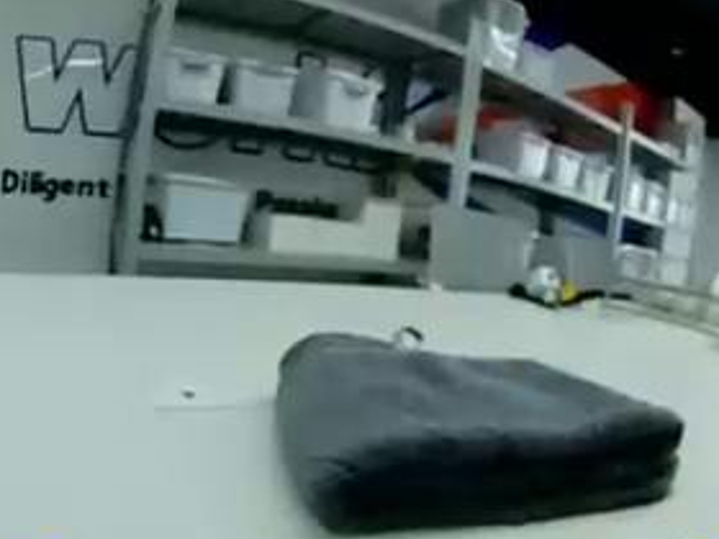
The spot at (319, 437) is how far from the camera? I need it in m. Leave out the unit. 0.26
The spot at (80, 252) is how far from the camera? I need it in m. Leave out the unit. 2.34
The spot at (306, 386) is how far from the camera? I need it in m. Leave out the unit. 0.32
The spot at (710, 340) is how far from the camera? I need it in m. Leave out the unit. 1.05
The spot at (34, 183) is how far from the camera? I need it in m. Leave out the unit. 2.17
The spot at (496, 170) is how far from the camera? I need it in m. Leave out the unit. 2.86
Depth estimate for the spot at (342, 37), please. I need it in m. Leave out the unit. 2.68
